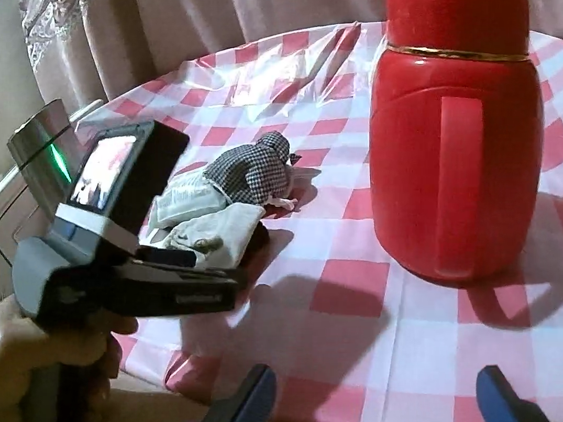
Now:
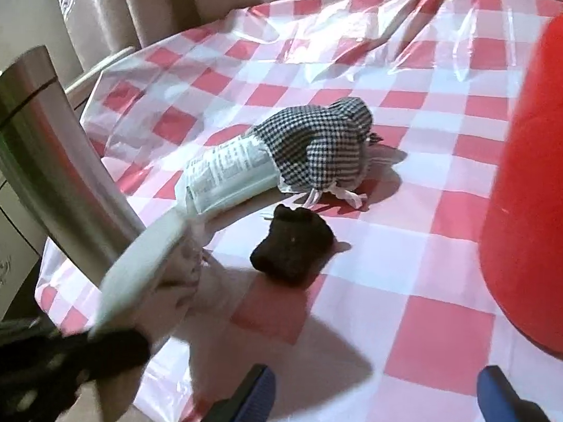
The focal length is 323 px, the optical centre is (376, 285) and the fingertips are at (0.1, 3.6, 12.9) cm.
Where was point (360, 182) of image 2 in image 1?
[290, 191]
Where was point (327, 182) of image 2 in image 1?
[265, 196]
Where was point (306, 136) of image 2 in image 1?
[243, 168]
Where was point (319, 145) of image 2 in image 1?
[254, 171]
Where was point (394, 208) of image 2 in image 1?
[317, 206]
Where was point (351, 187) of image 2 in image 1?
[284, 196]
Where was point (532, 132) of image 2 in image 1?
[375, 125]
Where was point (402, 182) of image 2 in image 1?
[323, 187]
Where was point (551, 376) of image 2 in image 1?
[437, 298]
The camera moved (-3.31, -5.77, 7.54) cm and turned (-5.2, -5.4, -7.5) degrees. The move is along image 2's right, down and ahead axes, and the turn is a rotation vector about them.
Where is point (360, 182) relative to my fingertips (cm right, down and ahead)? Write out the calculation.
Same point in image 1: (290, 191)
Lens distortion: too large to triangulate
Estimated depth ~ 26.5 cm
Right of the camera ~ -1.4 cm
Down from the camera ~ -8.7 cm
Offset = (right, down, depth) - fingertips = (-1.4, -8.7, 26.5) - (0.1, 3.6, 12.9) = (-1.5, -12.3, 13.6) cm
Between the fingers? no
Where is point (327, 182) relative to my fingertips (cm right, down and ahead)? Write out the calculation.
Same point in image 1: (265, 196)
Lens distortion: too large to triangulate
Estimated depth ~ 24.0 cm
Right of the camera ~ -3.8 cm
Down from the camera ~ -8.0 cm
Offset = (right, down, depth) - fingertips = (-3.8, -8.0, 24.0) - (0.1, 3.6, 12.9) = (-3.9, -11.6, 11.1) cm
Between the fingers? no
